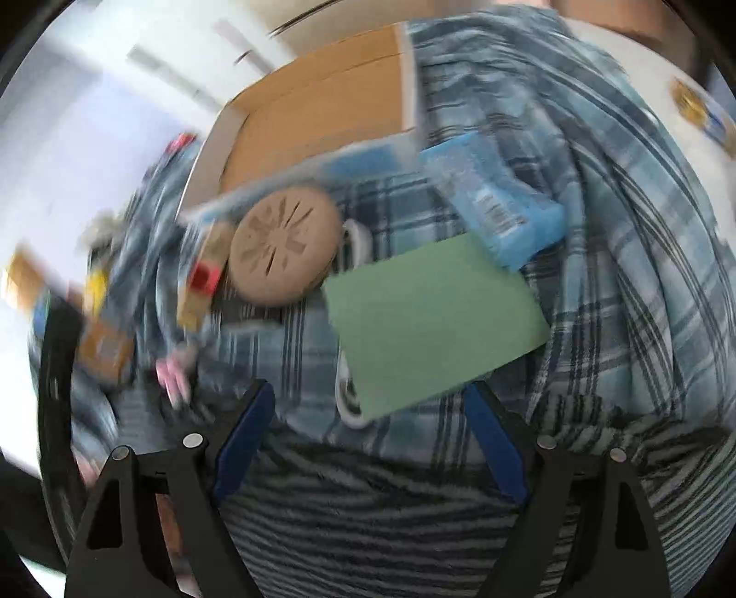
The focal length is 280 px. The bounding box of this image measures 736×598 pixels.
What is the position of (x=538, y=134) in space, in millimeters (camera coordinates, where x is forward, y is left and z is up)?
(124, -104, 104)

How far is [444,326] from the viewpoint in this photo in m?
0.12

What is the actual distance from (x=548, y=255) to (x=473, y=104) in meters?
0.13

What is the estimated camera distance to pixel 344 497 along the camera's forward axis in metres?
0.12

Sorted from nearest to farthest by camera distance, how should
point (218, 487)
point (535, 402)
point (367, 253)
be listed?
1. point (218, 487)
2. point (535, 402)
3. point (367, 253)

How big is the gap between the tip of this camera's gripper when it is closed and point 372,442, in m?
0.03

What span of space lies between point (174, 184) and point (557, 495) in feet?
1.65

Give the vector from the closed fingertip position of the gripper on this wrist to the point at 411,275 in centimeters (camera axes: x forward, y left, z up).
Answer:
(0.2, -2.0, 5.1)

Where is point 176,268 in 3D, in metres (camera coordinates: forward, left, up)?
(0.274, 0.222, 0.045)

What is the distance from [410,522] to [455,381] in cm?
7.5

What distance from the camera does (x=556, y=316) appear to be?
10.3 cm

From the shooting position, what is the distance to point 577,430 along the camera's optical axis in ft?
0.30

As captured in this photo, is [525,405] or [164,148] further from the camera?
[164,148]

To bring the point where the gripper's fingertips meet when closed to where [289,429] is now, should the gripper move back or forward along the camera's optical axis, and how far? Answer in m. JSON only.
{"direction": "forward", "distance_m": 0.024}

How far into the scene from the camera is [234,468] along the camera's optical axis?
6.8 cm

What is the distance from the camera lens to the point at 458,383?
0.11m

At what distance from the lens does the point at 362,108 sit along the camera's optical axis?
7.86 inches

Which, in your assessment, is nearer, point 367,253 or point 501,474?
point 501,474

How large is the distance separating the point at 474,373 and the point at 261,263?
13.1 cm

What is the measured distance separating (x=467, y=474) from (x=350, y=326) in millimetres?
91

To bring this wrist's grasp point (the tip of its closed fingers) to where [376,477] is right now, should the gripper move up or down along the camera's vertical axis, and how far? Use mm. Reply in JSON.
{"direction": "down", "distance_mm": 48}

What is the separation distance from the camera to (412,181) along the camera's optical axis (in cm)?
16.5

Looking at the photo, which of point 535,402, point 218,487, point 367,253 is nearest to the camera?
point 218,487

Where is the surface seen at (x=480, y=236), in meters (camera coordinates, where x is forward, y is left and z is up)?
(0.115, -0.050, 0.031)

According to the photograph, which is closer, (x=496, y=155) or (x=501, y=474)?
(x=501, y=474)

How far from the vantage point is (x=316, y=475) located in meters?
0.13

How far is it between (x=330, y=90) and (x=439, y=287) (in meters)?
0.25
